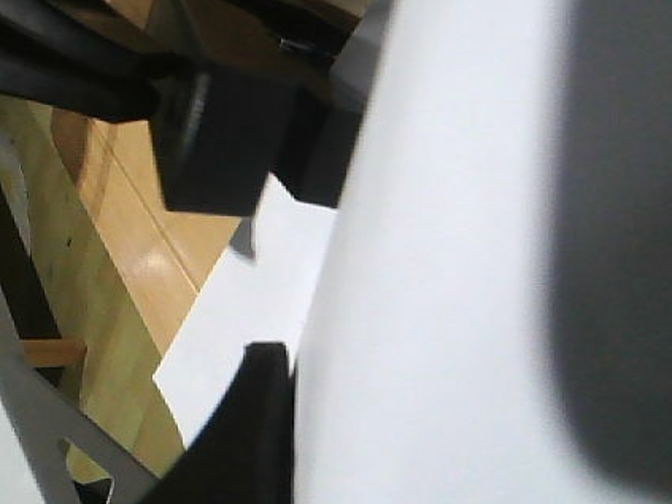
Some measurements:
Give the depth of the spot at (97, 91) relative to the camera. 15.0 cm
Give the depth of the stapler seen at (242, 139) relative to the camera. 14.9 cm
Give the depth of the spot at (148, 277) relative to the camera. 33.7 cm
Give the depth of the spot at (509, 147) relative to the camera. 5.5 cm
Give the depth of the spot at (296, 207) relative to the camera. 22.9 cm
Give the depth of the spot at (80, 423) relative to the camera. 45.9 cm
